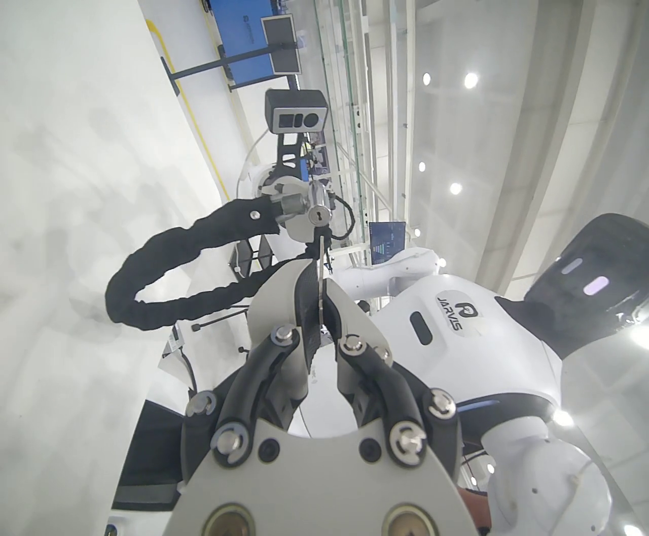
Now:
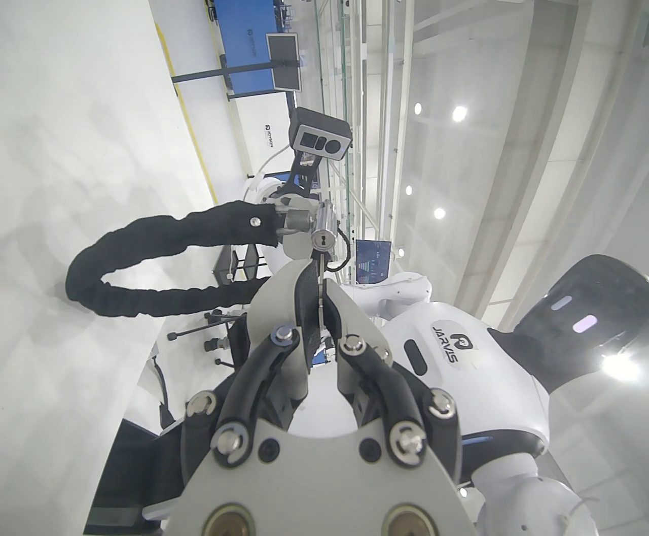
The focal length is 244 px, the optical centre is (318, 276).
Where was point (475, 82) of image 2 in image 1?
[485, 46]
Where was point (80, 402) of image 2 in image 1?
[107, 376]
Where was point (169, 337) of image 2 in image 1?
[193, 328]
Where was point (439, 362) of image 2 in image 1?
[444, 331]
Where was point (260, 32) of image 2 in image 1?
[255, 17]
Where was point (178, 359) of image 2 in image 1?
[203, 348]
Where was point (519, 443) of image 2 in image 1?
[527, 406]
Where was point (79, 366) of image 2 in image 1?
[104, 345]
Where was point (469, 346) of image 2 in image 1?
[474, 314]
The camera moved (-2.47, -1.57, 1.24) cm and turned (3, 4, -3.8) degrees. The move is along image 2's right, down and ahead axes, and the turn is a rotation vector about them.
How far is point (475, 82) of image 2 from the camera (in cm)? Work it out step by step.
Match in image 1: (485, 46)
Lens distortion: too large to triangulate
Depth ≈ 274.6 cm
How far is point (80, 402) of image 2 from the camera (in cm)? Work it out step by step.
Match in image 1: (107, 376)
Lens distortion: too large to triangulate
Depth ≈ 21.5 cm
